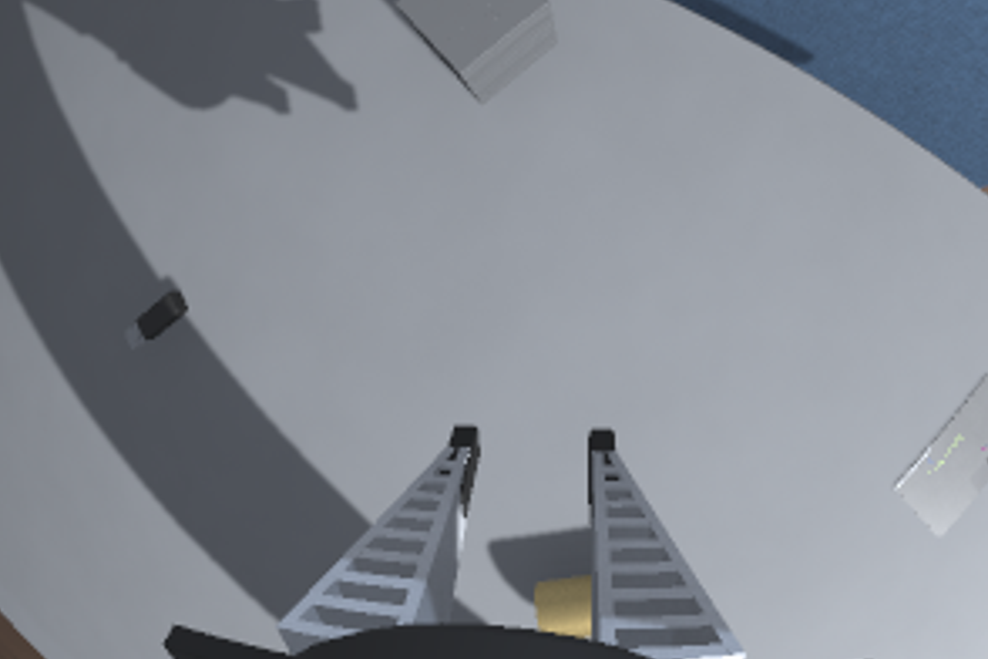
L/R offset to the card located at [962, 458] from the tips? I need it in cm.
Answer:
Approximately 23.3cm right.
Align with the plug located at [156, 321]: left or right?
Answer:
Left, that's it.
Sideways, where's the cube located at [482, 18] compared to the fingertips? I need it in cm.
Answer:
About 3.0cm left, I think.
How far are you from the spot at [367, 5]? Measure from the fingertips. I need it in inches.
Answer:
Looks like 10.2in.
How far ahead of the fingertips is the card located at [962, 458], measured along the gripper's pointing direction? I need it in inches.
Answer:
3.8in ahead.
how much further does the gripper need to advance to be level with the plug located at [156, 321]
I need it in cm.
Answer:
The plug located at [156, 321] is 12.9cm ahead.
